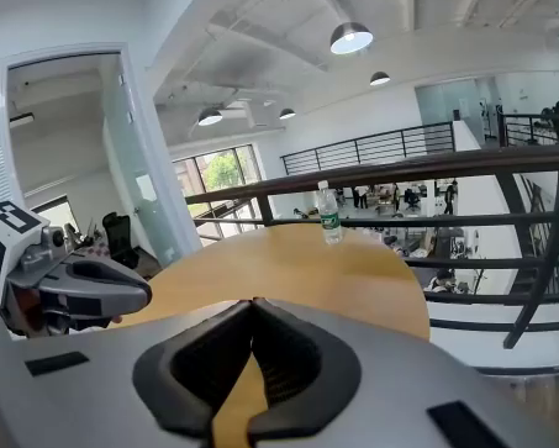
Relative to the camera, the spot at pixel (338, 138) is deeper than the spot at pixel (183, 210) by 13.8 feet.
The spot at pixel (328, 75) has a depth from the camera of 15.0 feet.
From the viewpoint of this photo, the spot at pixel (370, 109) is 15.2 feet away.
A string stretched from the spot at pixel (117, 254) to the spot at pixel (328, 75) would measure 21.7 feet.
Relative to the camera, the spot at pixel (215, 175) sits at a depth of 17.7 feet.
